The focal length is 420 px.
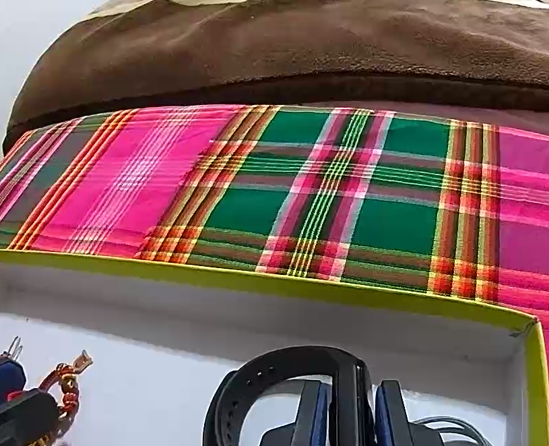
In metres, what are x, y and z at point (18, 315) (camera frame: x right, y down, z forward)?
(-0.150, 0.045, 0.202)

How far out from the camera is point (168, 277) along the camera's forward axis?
0.16m

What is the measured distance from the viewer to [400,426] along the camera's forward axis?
3.44 inches

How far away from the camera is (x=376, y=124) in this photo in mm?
247

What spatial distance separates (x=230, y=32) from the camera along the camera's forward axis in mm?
588

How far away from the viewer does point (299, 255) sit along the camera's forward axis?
0.19m

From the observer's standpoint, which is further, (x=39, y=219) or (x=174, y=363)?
(x=39, y=219)

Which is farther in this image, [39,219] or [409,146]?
[39,219]

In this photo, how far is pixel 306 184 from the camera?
0.22 metres

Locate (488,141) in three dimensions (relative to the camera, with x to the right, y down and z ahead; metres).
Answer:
(0.124, -0.053, 0.221)

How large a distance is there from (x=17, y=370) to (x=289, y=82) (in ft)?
1.59

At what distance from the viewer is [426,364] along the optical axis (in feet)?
0.44

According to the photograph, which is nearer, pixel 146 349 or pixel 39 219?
pixel 146 349

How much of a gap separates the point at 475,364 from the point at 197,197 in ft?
0.55

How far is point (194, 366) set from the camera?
15.7 cm

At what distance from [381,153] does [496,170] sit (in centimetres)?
6.5

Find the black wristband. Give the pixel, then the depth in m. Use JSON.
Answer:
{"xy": [283, 398], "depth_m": 0.141}

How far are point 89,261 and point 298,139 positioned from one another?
141mm
